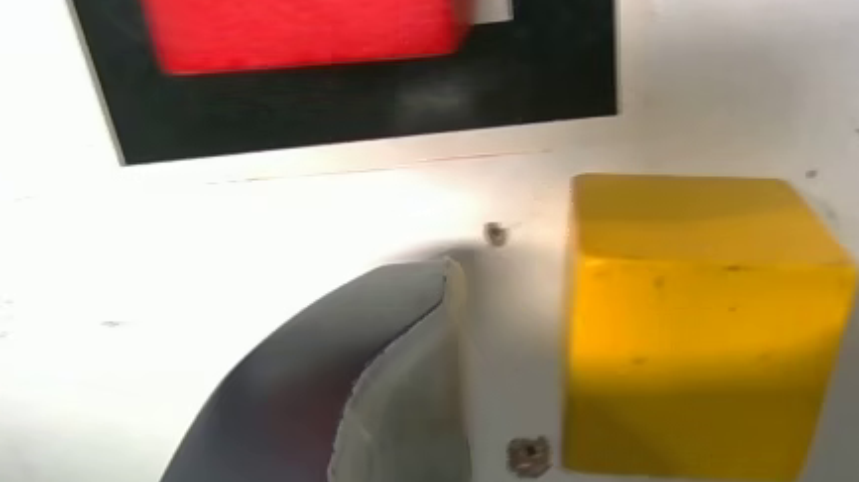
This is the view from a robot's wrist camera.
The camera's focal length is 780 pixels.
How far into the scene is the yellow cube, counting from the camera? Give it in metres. Approximately 0.12 m.
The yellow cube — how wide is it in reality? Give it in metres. Approximately 0.04 m.
